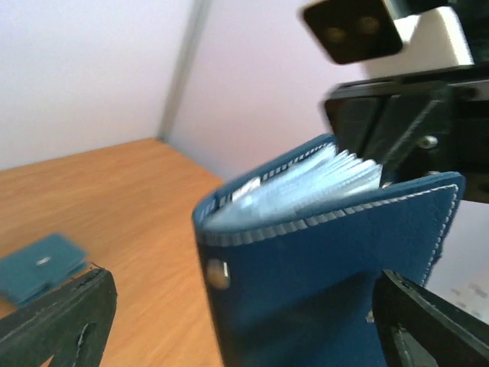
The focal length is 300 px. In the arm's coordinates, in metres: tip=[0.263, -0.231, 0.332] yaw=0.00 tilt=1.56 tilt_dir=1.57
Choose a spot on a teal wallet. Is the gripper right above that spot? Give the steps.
Teal wallet: at (38, 263)
Where the gripper would land: (244, 287)
Offset right in the image ≈ -0.191 m
Offset up in the image ≈ 0.232 m
Image right, in the arm's axes = (cos(yaw), sin(yaw)) = (cos(0.00), sin(0.00)) = (1.000, 0.000)
Image up, in the arm's axes = (-sin(yaw), cos(yaw)) = (0.000, 1.000)
Move = offset right × image right + offset up × image up = -0.191 × (1.000, 0.000) + 0.232 × (0.000, 1.000) = (-0.191, 0.232) m
New position = tip + move = (0.263, -0.231) + (-0.191, 0.232) = (0.072, 0.001) m
Length of the move = √((-0.191)² + 0.232²) = 0.301 m
Lined up (within 0.02 m)? 0.301 ≥ 0.02, so no
